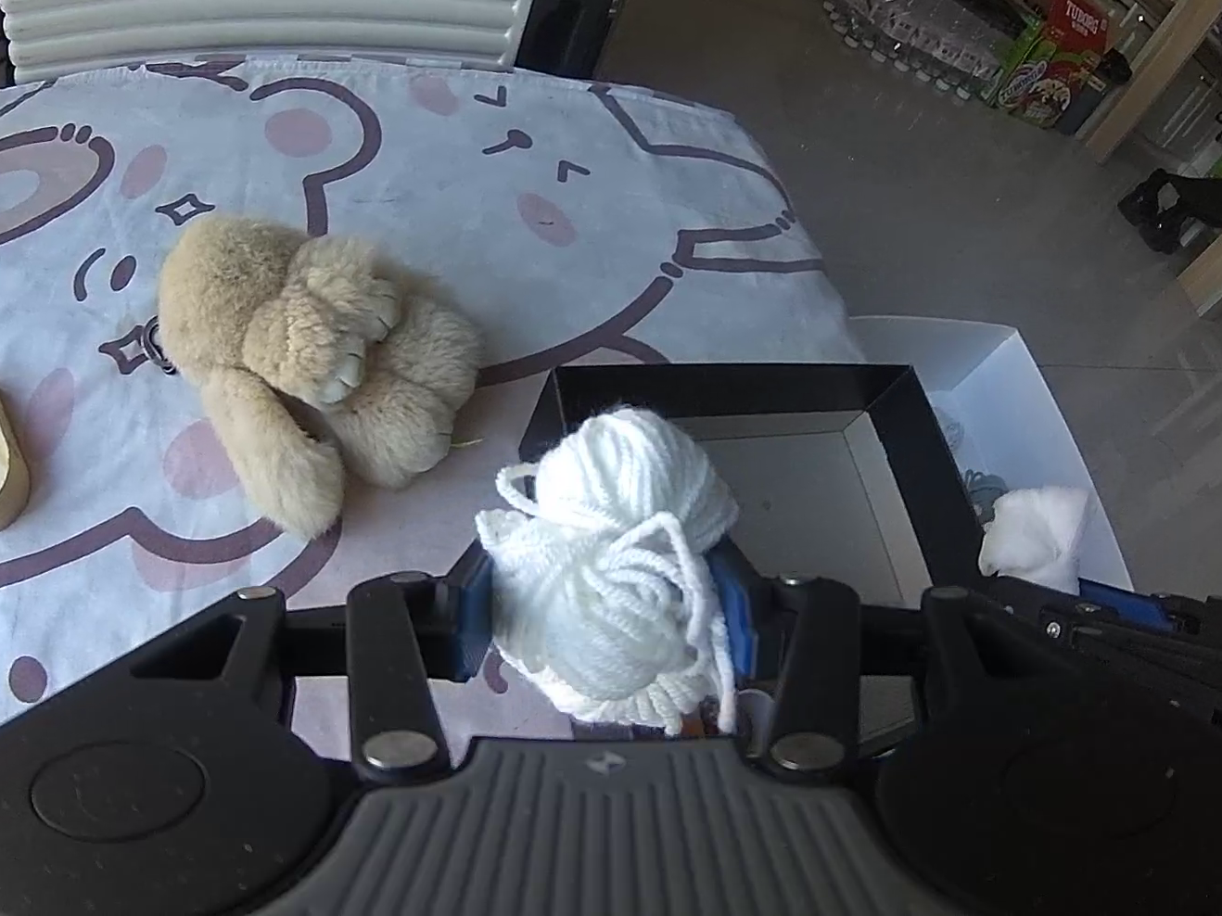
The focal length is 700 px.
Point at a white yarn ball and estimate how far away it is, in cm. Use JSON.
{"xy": [607, 612], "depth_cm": 12.0}
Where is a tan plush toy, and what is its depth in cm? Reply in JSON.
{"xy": [268, 311], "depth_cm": 25.2}
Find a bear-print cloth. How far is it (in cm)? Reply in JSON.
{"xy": [592, 219], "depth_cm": 43.1}
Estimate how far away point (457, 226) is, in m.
0.394
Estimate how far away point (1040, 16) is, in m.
1.175
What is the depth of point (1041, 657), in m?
0.075
